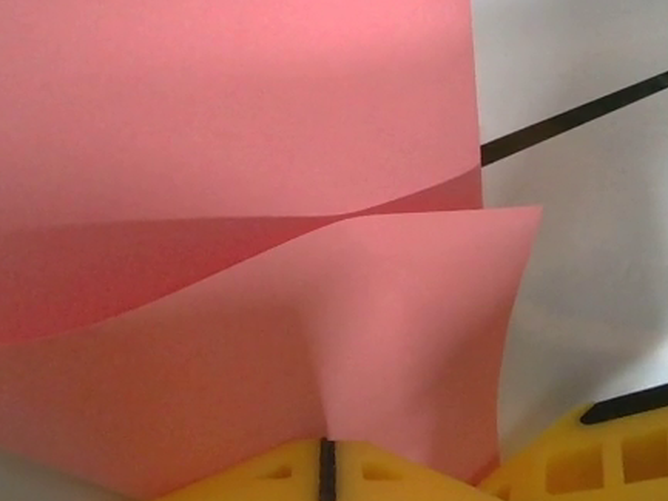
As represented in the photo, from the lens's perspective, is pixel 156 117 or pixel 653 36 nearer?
pixel 156 117

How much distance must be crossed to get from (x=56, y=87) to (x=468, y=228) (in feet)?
0.235

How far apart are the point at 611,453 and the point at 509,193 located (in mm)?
50

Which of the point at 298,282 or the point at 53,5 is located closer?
the point at 53,5

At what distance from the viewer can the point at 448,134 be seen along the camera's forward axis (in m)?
0.107

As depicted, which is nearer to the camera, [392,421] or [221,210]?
[221,210]

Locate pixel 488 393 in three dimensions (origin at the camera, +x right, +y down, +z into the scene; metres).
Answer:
(0.030, 0.028, 0.119)

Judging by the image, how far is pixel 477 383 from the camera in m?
0.116

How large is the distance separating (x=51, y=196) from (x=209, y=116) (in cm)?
2.3

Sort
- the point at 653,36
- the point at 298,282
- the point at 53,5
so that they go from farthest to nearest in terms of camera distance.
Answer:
the point at 653,36
the point at 298,282
the point at 53,5

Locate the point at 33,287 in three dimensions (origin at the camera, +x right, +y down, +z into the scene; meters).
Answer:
(-0.035, 0.004, 0.069)

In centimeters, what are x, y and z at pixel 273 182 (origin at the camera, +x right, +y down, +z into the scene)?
(-0.9, -1.0, 8.7)

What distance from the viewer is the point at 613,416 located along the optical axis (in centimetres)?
11.2

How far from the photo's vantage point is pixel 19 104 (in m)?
0.067

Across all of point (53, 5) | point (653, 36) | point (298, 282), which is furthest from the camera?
point (653, 36)

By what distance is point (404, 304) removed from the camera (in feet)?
0.333

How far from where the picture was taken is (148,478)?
0.261ft

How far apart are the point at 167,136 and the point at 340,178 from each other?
0.092 ft

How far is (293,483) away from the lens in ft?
0.248

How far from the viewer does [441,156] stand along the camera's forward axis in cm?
10.7

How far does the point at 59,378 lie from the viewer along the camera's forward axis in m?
0.072

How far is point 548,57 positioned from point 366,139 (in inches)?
2.01
